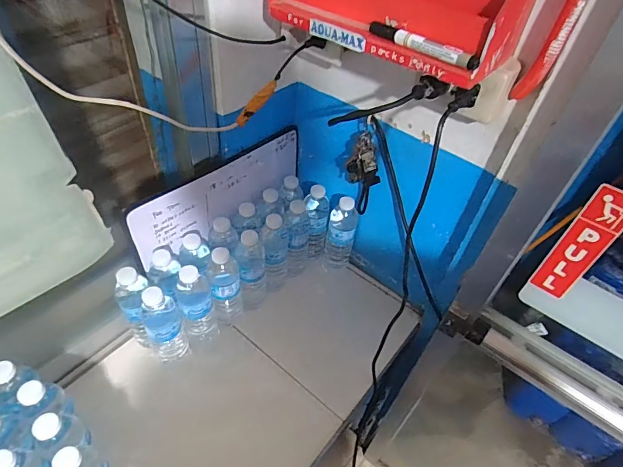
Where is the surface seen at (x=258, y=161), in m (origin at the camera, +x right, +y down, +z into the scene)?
(-0.107, -0.145, 0.800)

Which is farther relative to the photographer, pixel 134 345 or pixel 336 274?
pixel 336 274

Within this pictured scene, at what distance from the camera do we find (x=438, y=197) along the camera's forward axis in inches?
28.82

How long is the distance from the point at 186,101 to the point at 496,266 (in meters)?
0.564

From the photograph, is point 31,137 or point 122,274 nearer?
point 31,137

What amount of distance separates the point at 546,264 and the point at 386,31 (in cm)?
41.0

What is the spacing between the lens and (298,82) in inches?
30.92

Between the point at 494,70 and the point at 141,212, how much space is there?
558 millimetres

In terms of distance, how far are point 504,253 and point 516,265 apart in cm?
2.6

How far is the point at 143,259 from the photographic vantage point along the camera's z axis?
0.700 m

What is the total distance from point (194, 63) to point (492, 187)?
0.485 meters

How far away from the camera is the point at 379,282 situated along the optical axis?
37.30 inches

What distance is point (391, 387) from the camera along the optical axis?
1.159m

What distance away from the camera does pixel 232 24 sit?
0.583 meters

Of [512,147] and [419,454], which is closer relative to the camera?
[512,147]

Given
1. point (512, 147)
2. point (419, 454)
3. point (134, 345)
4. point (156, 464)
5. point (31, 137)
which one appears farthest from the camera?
point (419, 454)

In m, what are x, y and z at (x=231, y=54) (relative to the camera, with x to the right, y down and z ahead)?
(-0.123, -0.277, 0.618)

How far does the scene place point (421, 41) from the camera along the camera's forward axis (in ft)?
1.492

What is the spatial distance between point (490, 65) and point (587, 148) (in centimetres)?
15.0

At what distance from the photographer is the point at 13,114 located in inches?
17.88

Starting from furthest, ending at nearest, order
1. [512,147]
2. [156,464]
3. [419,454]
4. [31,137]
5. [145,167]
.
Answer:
[419,454] > [145,167] > [156,464] > [512,147] > [31,137]

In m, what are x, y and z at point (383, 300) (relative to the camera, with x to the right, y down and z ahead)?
(0.173, 0.160, 0.955)

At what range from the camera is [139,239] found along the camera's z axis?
2.238 feet
